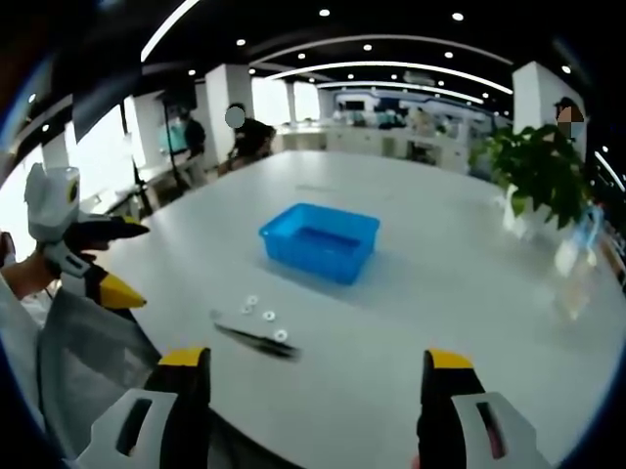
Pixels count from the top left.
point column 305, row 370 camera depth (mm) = 195
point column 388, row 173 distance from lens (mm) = 727
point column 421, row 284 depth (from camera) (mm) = 281
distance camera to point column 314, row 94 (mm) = 4376
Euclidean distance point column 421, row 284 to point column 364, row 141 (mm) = 2450
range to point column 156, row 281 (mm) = 311
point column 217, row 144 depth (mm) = 3211
